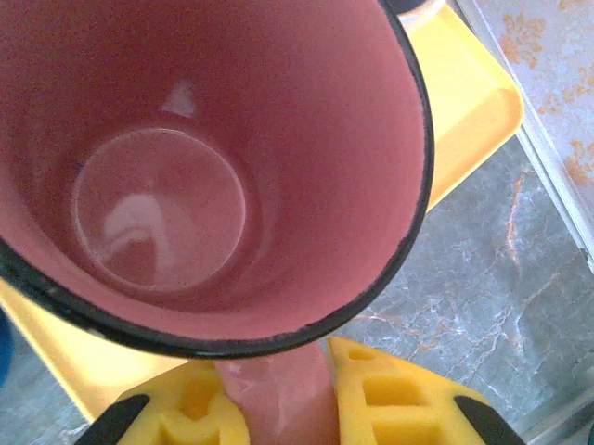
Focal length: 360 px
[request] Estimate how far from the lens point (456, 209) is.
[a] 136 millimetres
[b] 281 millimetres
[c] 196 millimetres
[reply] [b] 281 millimetres
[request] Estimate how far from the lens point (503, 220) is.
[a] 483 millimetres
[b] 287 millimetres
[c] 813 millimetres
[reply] [b] 287 millimetres
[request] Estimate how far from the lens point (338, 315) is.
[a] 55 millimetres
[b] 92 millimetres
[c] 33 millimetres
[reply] [a] 55 millimetres
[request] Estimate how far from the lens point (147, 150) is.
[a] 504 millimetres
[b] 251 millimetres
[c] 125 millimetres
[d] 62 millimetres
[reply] [c] 125 millimetres
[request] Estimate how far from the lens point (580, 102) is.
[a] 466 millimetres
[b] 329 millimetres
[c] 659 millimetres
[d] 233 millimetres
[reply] [b] 329 millimetres
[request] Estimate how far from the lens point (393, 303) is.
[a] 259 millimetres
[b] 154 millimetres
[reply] [a] 259 millimetres
